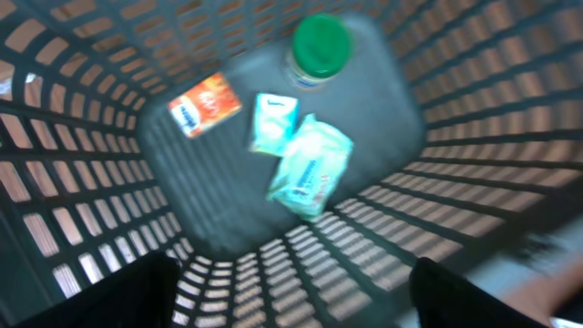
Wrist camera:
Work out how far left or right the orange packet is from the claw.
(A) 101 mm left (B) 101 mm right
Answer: (A) 101 mm left
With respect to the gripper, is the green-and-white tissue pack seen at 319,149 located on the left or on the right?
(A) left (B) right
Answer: (B) right
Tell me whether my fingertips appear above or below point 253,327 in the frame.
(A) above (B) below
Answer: (A) above
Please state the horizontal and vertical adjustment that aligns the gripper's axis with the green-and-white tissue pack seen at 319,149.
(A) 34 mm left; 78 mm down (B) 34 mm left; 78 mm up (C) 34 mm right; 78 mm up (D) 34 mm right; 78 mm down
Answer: (D) 34 mm right; 78 mm down
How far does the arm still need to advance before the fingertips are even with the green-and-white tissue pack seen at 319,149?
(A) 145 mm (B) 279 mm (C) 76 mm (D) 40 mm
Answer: (B) 279 mm
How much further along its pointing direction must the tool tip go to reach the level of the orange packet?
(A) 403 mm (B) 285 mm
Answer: (B) 285 mm
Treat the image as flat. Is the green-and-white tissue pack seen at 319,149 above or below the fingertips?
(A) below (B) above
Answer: (B) above
